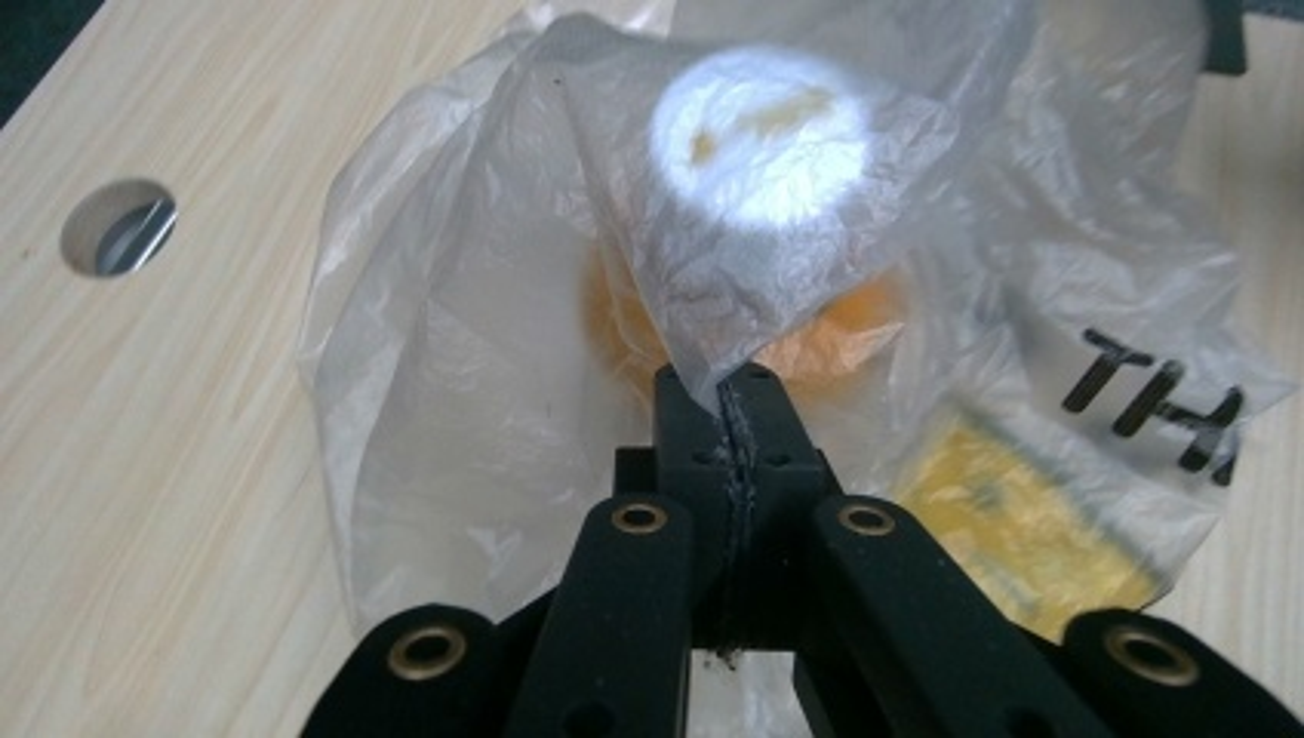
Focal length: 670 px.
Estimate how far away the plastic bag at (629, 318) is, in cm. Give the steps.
Physical size ≈ 34.7 cm
Edge pixels: (309, 318), (1225, 318)
Apparent size = 1225 - 309 = 916 px
Depth = focal length · physical size / apparent size = 670 · 34.7 / 916 = 25.4 cm
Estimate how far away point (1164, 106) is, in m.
0.280
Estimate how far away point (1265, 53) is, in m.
0.290
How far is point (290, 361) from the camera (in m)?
0.260
